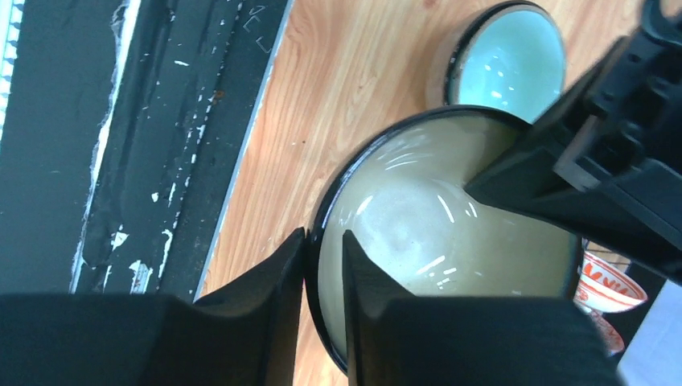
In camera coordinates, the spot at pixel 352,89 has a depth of 30.8 cm.
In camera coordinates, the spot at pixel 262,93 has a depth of 28.0 cm.
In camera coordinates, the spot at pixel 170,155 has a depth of 26.8 cm.
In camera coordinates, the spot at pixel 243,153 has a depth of 29.0 cm.
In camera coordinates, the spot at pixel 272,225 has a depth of 32.1 cm.
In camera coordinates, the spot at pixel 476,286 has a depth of 18.0 cm.
